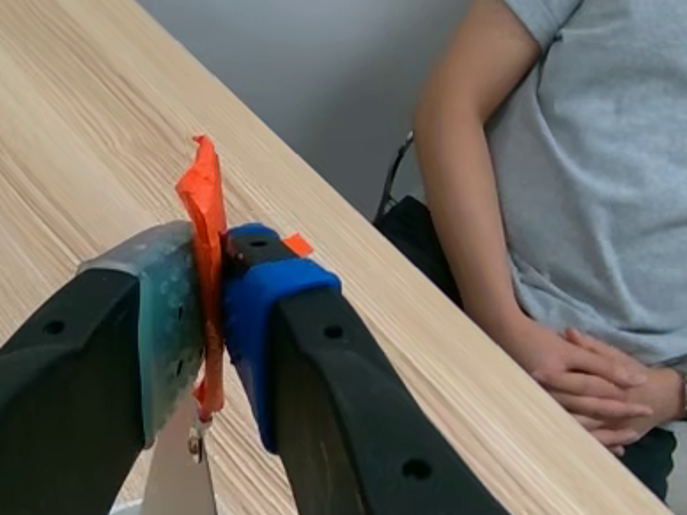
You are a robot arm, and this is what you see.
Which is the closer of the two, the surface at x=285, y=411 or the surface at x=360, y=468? the surface at x=360, y=468
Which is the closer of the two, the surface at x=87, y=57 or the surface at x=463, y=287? the surface at x=87, y=57
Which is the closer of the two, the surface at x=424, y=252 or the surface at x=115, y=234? the surface at x=115, y=234
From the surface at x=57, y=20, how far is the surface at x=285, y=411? 23.1 inches
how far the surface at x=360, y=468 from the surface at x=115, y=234 17.1 inches
